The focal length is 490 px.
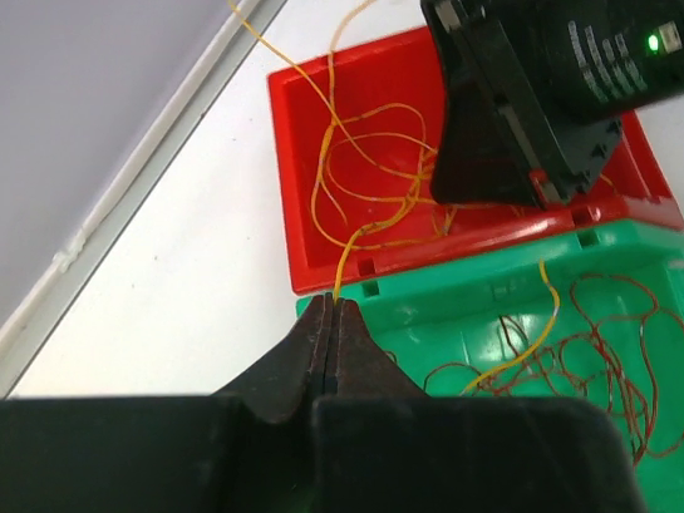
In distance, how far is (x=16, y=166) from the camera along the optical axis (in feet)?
1.031

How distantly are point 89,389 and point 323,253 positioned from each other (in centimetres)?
19.6

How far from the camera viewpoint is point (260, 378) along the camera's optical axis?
0.284 feet

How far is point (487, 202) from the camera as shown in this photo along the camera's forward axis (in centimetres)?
23.4

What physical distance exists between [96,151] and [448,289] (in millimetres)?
278

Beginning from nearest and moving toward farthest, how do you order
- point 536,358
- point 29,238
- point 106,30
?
1. point 536,358
2. point 106,30
3. point 29,238

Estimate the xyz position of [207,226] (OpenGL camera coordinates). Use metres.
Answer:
(-0.090, 0.020, -0.332)

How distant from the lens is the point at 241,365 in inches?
11.74

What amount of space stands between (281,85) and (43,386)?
0.256m

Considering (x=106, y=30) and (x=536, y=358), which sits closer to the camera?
(x=536, y=358)

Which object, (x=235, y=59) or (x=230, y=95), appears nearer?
(x=230, y=95)

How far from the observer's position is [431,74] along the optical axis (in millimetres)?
287

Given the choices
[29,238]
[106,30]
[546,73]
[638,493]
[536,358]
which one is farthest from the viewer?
[29,238]

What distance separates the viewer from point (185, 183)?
0.346 metres

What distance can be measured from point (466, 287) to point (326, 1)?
0.256 meters

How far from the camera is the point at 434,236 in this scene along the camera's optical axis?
0.906ft

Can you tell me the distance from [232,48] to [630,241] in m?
0.320

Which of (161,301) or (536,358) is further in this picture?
(161,301)

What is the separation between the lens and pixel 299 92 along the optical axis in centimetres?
27.0

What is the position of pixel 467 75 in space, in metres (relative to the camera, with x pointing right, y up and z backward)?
(0.048, 0.069, -0.185)

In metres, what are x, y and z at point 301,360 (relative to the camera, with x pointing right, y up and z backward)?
(-0.008, -0.020, -0.095)

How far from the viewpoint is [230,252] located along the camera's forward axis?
322mm

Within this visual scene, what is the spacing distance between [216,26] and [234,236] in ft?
0.572
